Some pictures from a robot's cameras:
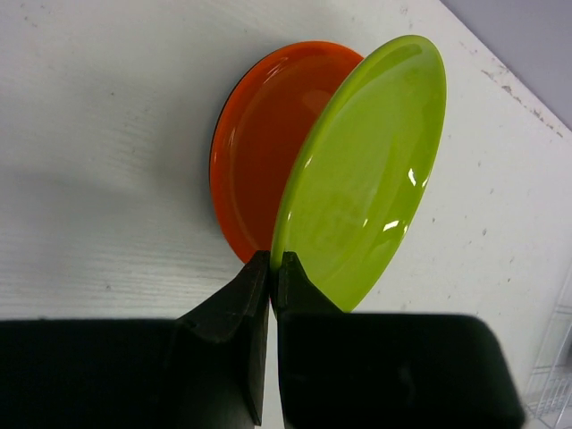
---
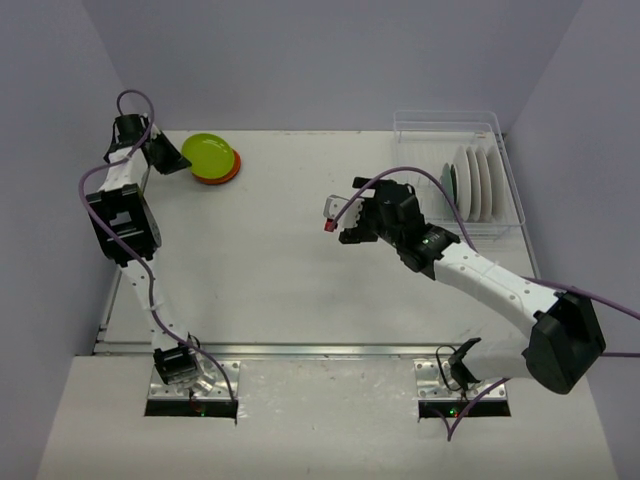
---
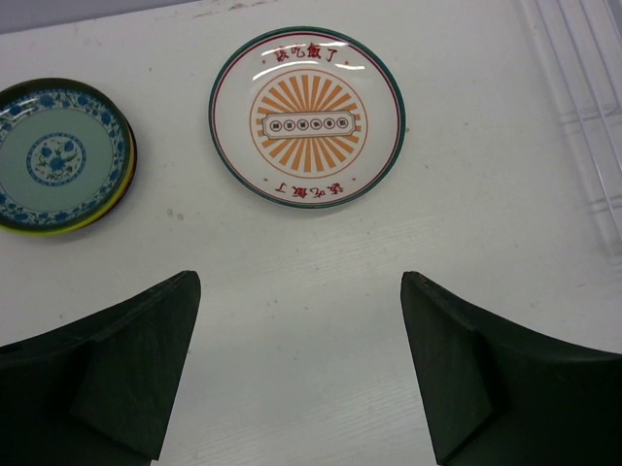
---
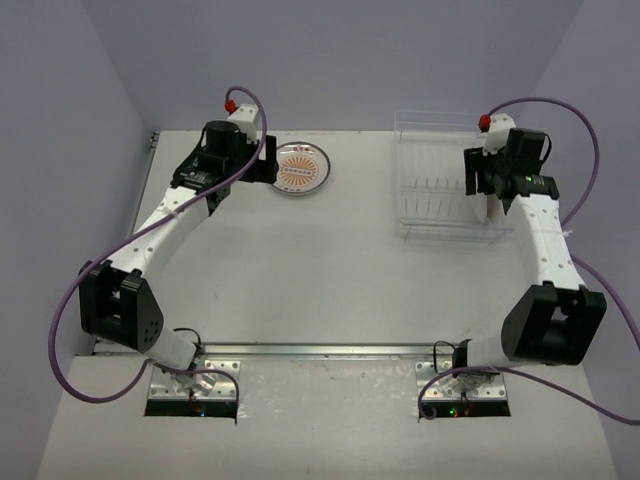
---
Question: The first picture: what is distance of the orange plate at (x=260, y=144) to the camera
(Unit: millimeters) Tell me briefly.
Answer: About 193 millimeters.

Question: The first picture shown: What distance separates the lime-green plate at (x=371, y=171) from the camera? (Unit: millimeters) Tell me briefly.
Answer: Depth: 200 millimeters.

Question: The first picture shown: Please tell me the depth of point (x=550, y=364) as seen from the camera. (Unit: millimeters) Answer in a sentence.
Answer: It's roughly 598 millimeters from the lens.

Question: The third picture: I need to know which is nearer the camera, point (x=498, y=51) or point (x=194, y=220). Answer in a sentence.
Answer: Point (x=194, y=220) is in front.

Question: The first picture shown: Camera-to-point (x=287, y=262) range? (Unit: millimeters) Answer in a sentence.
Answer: The depth is 126 millimeters.

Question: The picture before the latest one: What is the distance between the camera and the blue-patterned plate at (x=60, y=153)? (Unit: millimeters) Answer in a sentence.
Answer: It's roughly 359 millimeters from the lens.

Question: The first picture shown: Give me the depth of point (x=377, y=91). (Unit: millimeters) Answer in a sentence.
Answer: The camera is 167 millimeters from point (x=377, y=91).

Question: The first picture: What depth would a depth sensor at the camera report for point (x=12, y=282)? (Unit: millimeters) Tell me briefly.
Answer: 166 millimeters.

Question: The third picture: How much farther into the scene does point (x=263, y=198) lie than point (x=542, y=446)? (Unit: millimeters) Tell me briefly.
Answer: Something like 328 millimeters.

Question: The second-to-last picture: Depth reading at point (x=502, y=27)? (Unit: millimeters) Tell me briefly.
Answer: Looks like 455 millimeters.

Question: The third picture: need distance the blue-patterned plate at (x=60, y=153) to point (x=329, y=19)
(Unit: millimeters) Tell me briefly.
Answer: 321 millimeters

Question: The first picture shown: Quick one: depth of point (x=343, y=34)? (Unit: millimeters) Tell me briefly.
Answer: Looks like 232 millimeters.

